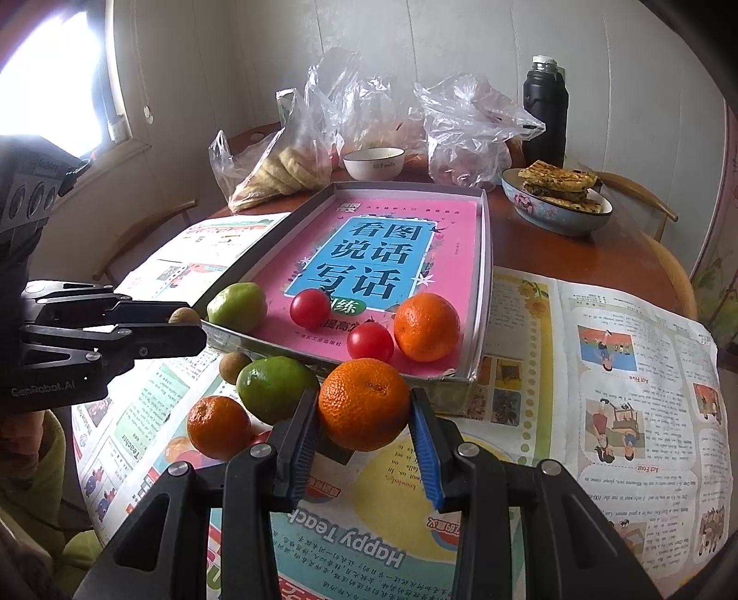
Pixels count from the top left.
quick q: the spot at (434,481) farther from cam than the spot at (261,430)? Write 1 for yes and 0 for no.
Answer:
0
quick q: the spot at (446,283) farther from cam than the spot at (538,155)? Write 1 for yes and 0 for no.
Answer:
0
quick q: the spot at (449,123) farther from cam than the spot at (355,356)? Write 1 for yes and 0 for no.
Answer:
1
